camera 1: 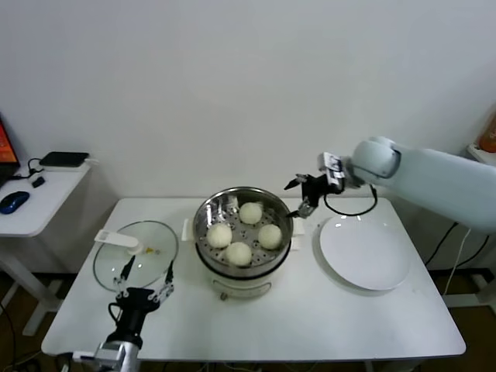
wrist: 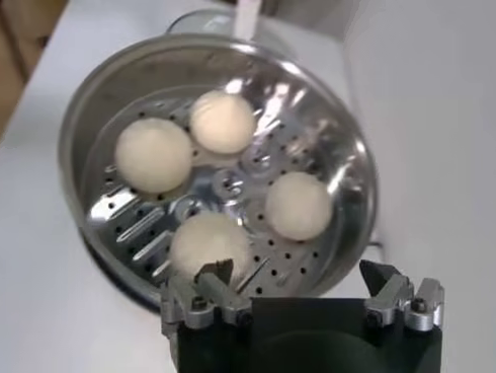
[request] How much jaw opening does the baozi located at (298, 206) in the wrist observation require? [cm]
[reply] 7.3 cm
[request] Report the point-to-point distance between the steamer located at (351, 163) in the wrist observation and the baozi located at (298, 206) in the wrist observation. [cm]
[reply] 8.0 cm
